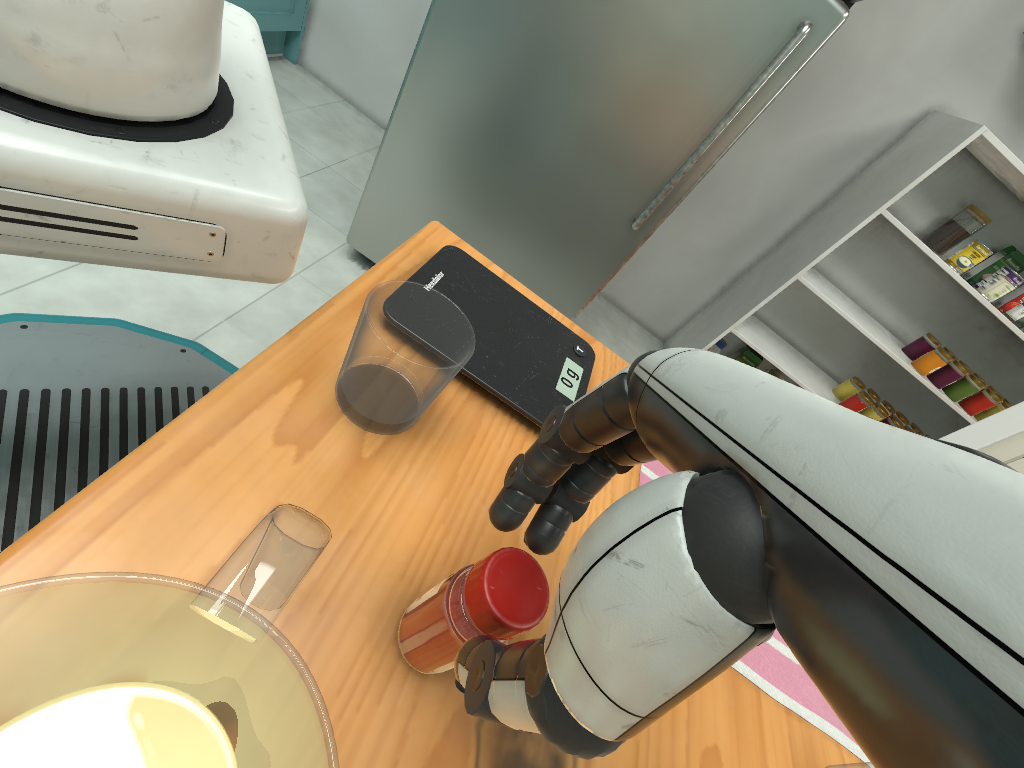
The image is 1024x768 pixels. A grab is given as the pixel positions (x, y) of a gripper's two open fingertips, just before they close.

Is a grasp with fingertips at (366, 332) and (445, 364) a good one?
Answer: No

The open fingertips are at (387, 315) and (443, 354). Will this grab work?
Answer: No

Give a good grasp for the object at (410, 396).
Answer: [[349, 317], [460, 380]]

